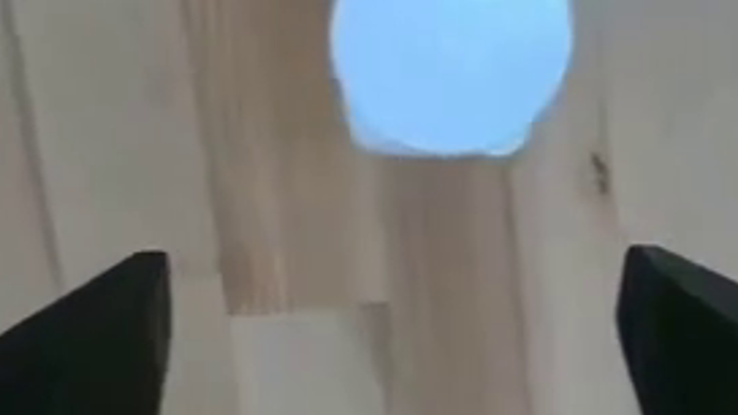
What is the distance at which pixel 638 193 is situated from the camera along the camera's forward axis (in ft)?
0.779

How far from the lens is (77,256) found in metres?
0.237

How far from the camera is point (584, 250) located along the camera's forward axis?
0.241m

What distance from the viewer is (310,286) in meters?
0.241

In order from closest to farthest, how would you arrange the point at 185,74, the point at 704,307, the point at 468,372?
1. the point at 704,307
2. the point at 185,74
3. the point at 468,372

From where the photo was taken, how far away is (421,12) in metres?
0.141

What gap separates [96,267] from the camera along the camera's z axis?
23.8cm

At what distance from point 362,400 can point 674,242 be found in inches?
3.73

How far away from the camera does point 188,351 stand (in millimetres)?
245

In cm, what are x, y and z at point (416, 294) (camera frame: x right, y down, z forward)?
(1.2, 2.3, 24.3)

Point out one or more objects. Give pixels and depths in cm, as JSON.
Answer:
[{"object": "end bottle", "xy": [451, 25], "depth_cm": 14.2}]

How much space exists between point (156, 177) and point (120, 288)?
145 mm

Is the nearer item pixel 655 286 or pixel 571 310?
pixel 655 286

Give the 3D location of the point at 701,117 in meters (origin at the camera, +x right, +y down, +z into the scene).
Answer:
(0.086, -0.024, 0.233)

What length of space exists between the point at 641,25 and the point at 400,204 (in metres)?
0.077

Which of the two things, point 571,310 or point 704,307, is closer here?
point 704,307

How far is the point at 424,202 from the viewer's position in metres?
0.237

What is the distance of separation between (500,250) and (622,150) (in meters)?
0.041
